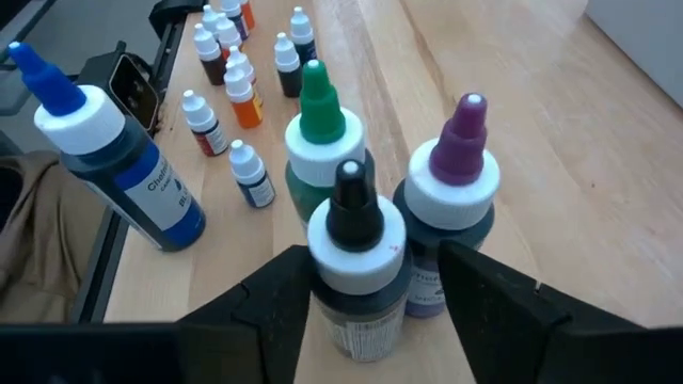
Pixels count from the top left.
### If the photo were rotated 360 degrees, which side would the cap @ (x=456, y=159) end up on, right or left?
right

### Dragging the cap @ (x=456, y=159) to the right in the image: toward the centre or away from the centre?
away from the centre

